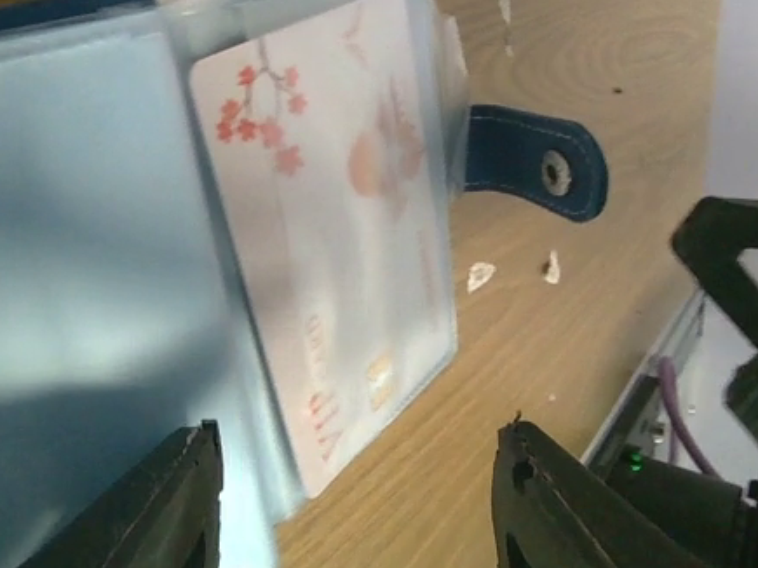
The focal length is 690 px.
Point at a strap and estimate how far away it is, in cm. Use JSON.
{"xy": [541, 159], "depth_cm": 14.8}
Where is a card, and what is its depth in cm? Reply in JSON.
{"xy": [309, 107], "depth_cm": 11.4}
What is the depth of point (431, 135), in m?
0.147
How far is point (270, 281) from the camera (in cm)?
11.1
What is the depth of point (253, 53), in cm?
10.2
